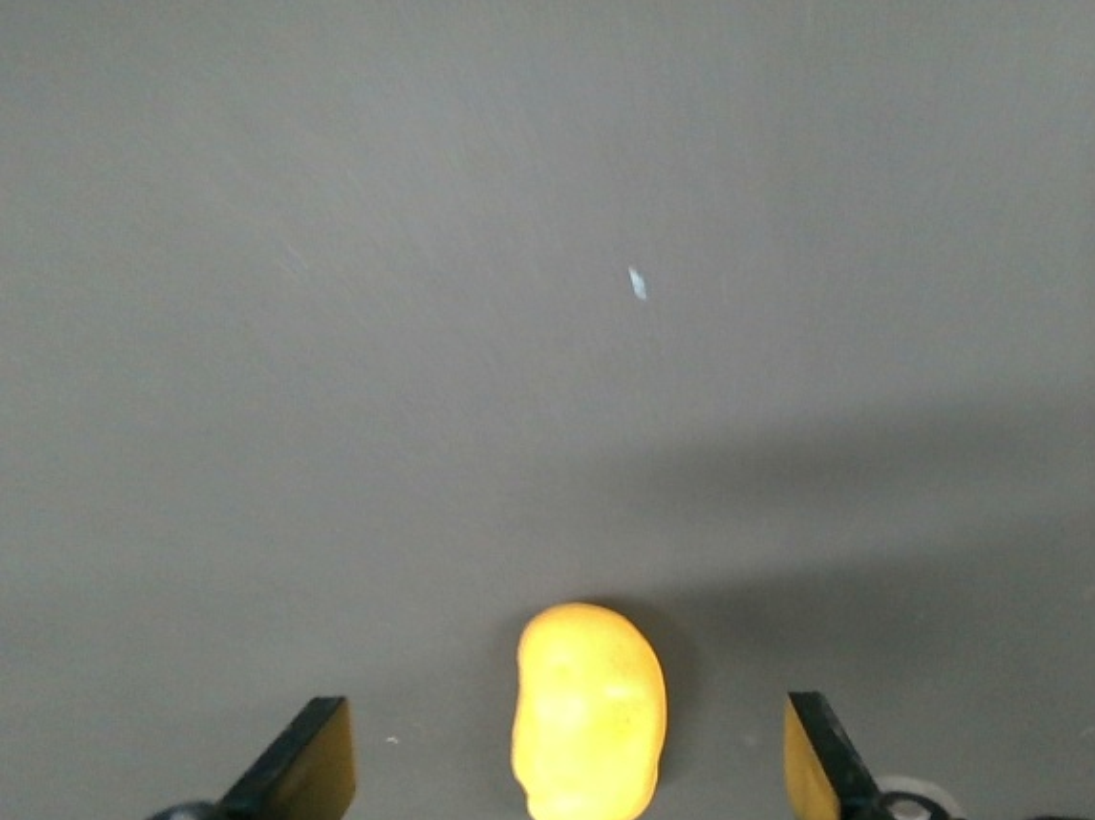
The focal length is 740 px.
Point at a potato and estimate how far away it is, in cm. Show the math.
Location: (589, 719)
Edge pixels: (513, 720), (667, 720)
Size in the image = 667 - 513 = 154 px
Actual size: about 6.0 cm
Distance from the camera = focal length * actual size / size in the image = 740 * 6.0 / 154 = 28.8 cm
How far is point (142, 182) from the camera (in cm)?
28.7
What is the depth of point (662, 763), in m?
0.329
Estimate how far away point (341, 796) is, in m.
0.145
